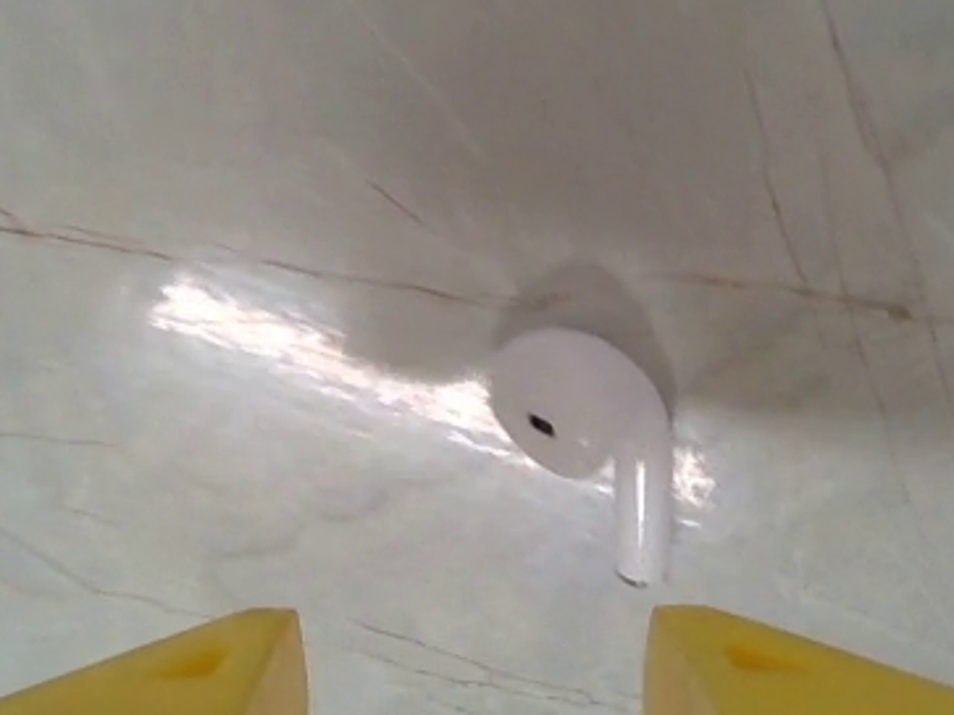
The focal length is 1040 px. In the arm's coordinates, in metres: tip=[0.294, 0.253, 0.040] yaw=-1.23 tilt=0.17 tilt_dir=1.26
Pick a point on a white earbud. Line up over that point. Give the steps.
White earbud: pixel (576, 406)
Where the gripper would land: (504, 486)
Error right in the image ≈ 0.008 m
Error up in the image ≈ 0.012 m
Image right, in the arm's axes = (cos(yaw), sin(yaw)) = (cos(-1.23), sin(-1.23)) = (0.334, -0.942)
Image up, in the arm's axes = (-sin(yaw), cos(yaw)) = (0.942, 0.334)
Move = error right × image right + error up × image up = 0.008 × (0.334, -0.942) + 0.012 × (0.942, 0.334) = (0.014, -0.004) m
New position = tip + move = (0.294, 0.253) + (0.014, -0.004) = (0.308, 0.249) m
Length of the move = √(0.014² + (-0.004)²) = 0.015 m
Lined up before moving (within 0.02 m)? 0.015 < 0.02, so yes
